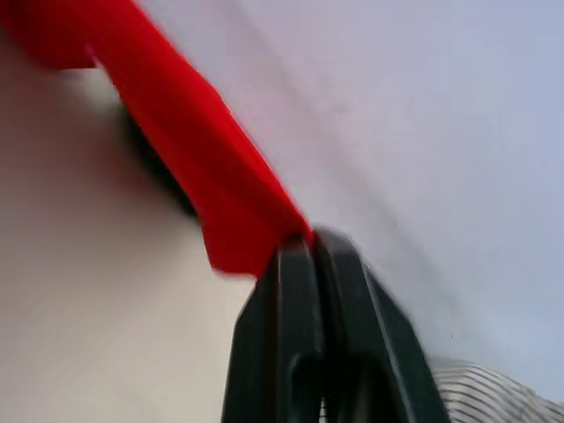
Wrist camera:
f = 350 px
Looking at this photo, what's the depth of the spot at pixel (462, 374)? 54.3 cm
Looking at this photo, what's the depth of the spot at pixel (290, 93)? 55.2 cm
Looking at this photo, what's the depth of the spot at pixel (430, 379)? 6.0 cm
